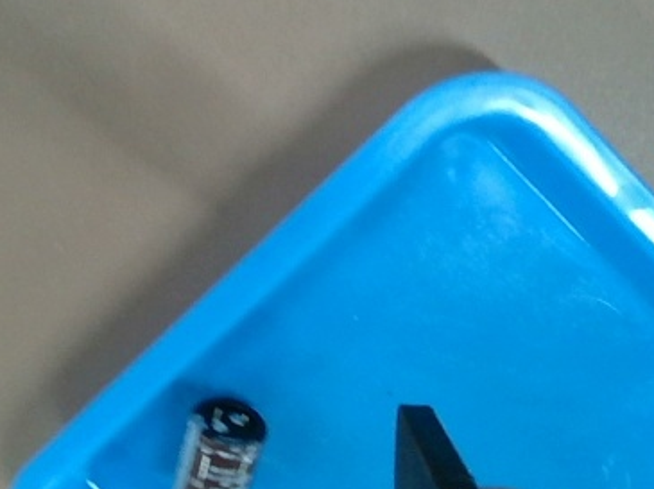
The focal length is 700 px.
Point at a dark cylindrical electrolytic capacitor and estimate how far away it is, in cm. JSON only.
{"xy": [223, 441], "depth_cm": 25.3}
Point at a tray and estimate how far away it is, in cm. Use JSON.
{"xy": [486, 271], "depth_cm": 25.9}
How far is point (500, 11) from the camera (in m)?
0.235
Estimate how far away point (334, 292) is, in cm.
26.4
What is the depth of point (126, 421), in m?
0.252
